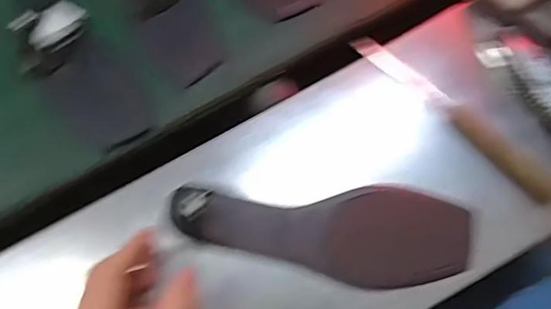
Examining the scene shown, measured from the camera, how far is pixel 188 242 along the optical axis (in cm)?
39.5

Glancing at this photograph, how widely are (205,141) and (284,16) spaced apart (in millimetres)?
142

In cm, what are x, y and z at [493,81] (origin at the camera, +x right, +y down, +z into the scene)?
(18.3, -6.1, 43.4)

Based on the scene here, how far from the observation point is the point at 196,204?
1.182 ft

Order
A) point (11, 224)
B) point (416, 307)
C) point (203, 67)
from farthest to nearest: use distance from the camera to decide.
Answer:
point (203, 67) → point (11, 224) → point (416, 307)

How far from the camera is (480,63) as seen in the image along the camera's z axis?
0.440 m

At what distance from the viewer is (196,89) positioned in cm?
45.9

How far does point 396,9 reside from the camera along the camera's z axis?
1.650 ft

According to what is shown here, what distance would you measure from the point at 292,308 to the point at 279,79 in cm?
19.8

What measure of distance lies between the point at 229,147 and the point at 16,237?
18.9cm

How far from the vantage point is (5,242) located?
41.6 centimetres

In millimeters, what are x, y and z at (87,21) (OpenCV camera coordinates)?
(-178, -126, 489)

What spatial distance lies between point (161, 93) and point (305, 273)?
0.203 meters

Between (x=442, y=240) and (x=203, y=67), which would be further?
(x=203, y=67)

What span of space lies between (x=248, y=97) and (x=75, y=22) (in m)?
0.178

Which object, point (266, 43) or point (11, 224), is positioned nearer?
point (11, 224)

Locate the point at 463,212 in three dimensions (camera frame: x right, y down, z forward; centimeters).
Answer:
(14.4, 4.4, 39.7)

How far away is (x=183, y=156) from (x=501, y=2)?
0.307m

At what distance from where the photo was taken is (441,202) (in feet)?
1.299

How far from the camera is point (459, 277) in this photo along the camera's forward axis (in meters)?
0.381

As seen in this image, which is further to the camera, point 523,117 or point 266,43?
point 266,43

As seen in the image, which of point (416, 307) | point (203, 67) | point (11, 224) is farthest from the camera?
point (203, 67)

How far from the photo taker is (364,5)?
19.77 inches
